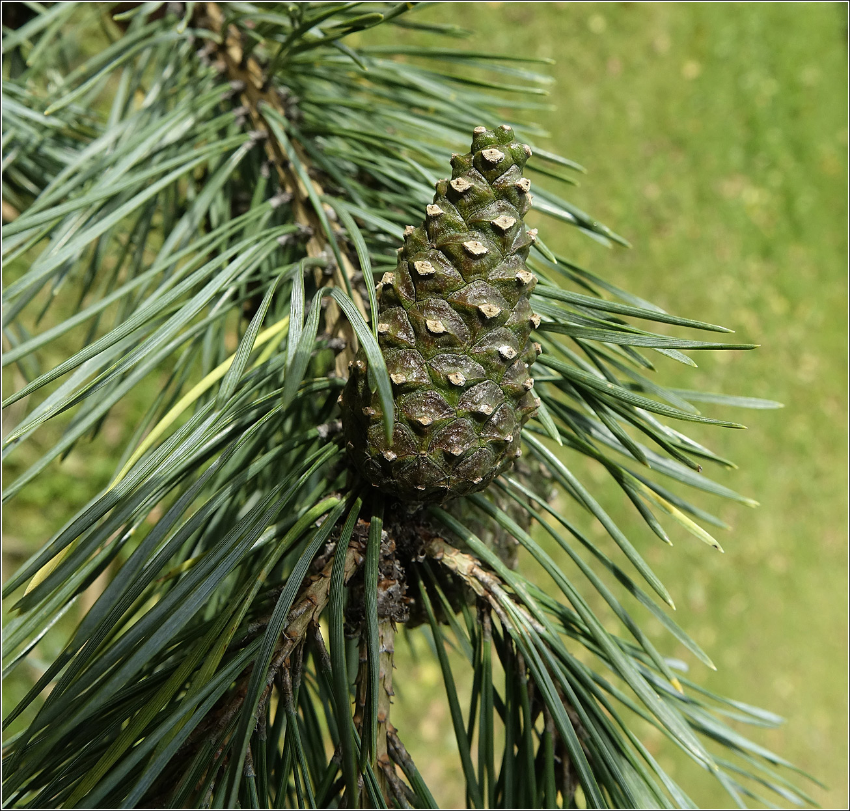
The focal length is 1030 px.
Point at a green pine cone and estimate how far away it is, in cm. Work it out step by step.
Pixel: (454, 336)
Edge pixels: (418, 502), (500, 127)
Apparent size = sqrt((500 - 418)^2 + (502 - 127)^2) = 384 px
Actual size: about 4.8 cm
Depth = focal length * actual size / apparent size = 1030 * 4.8 / 384 = 12.9 cm
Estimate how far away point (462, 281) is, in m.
0.128
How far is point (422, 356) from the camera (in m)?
0.129
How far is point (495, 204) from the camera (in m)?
0.128
